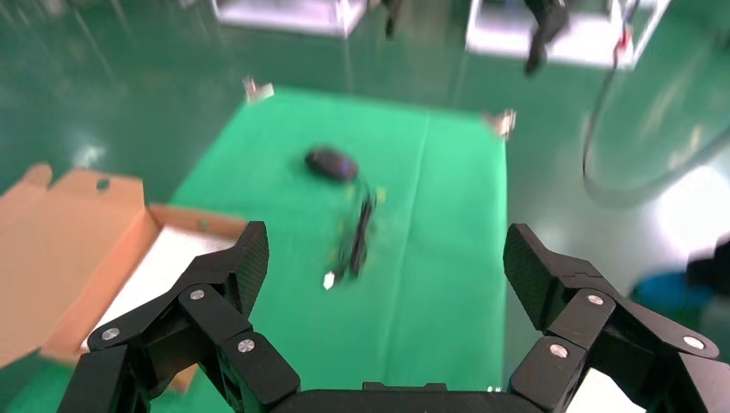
Is it false that the box @ [79, 227] sits left of the photo's centre?
=> no
Hit the box @ [79, 227] from its right side, as seen in the image: would it move toward the picture's middle?
=> no
